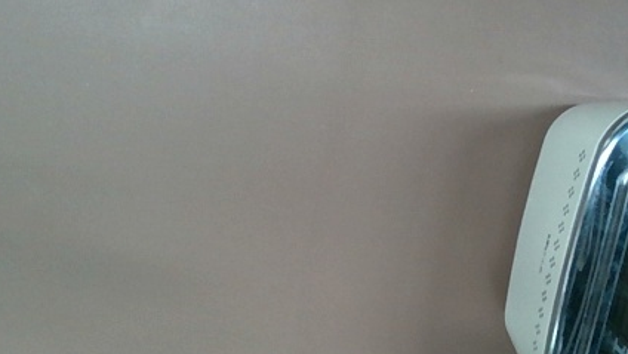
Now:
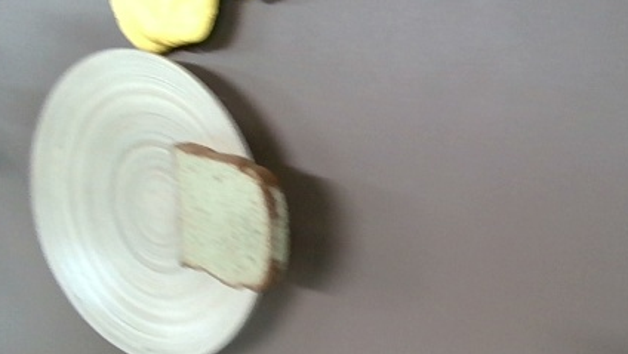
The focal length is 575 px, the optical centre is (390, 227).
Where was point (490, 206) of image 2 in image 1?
[151, 105]
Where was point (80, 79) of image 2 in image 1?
out of view
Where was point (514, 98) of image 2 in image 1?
[165, 20]
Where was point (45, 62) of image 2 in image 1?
out of view
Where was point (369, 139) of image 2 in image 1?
[45, 50]
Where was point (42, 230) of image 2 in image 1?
out of view
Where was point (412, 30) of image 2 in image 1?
out of view
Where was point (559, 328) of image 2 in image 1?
[208, 199]
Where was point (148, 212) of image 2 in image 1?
out of view
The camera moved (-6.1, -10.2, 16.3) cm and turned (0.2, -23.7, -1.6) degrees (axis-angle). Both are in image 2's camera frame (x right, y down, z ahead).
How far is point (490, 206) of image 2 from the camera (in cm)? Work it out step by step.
Same point in image 1: (151, 105)
Lens distortion: small
Without the rotation = (151, 105) rotated by (-0.2, 23.7, 1.6) degrees = (405, 113)
Parallax in y = 113 - 206 = -93 px
Pixels from centre = 113 - 227 = -114 px
Depth = (focal length · move down - pixels from centre · move ahead) / parallax = (575 · (-10.2) - (-114) · 16.3) / (-93) = (-5865 - (-1858.2)) / (-93) = -4006.8 / (-93) = 43.1 cm
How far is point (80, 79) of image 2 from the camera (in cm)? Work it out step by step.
Same point in image 1: out of view, so can't triangulate
Depth by eye ≈ 54.2 cm
